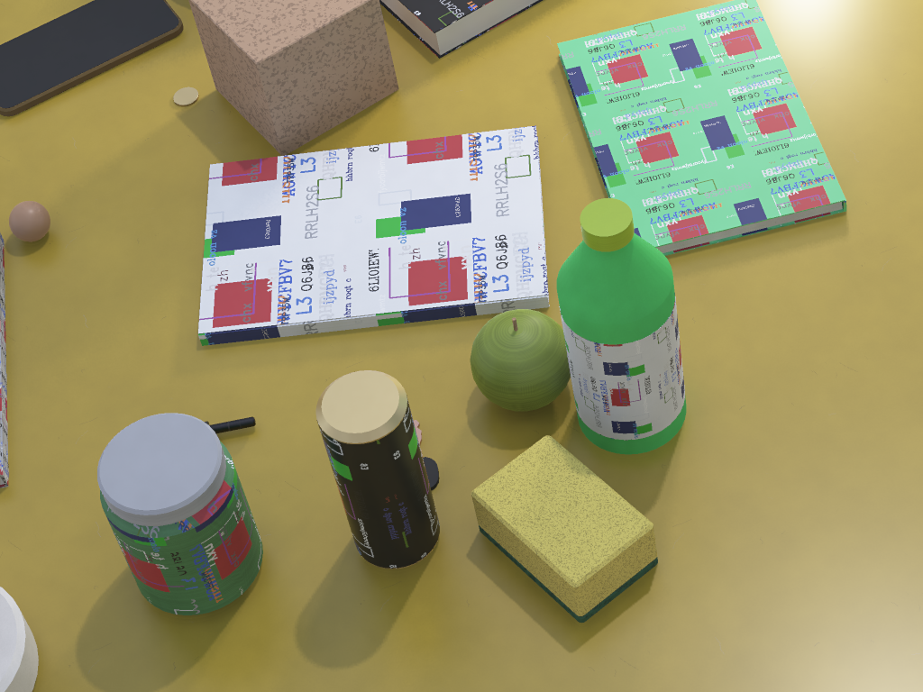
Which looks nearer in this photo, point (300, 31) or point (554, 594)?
point (554, 594)

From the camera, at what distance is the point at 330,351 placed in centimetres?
146.5

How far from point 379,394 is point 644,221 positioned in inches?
11.92

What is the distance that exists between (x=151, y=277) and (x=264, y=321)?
4.16 inches

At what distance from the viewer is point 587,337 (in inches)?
51.11

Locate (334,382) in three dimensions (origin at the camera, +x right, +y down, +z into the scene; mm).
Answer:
(-73, 21, 1270)

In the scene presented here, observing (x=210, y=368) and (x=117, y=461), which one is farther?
(x=210, y=368)

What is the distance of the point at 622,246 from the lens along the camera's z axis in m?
1.262

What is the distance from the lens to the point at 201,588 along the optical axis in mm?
1317

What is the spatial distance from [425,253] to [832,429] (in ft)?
1.003

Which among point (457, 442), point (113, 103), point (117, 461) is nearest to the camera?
point (117, 461)

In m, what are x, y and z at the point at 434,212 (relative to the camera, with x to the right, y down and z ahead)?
(-0.018, -0.092, 1.518)

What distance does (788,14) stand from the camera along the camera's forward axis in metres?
1.612

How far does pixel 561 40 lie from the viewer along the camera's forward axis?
1.629 m

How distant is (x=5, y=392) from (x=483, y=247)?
33.4 cm

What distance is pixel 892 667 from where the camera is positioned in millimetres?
1253

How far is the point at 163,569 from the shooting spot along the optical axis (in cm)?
130.0

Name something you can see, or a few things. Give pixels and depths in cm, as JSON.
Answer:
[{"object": "can", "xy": [379, 468], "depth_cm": 126.4}, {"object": "coin", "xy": [186, 96], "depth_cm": 164.4}]
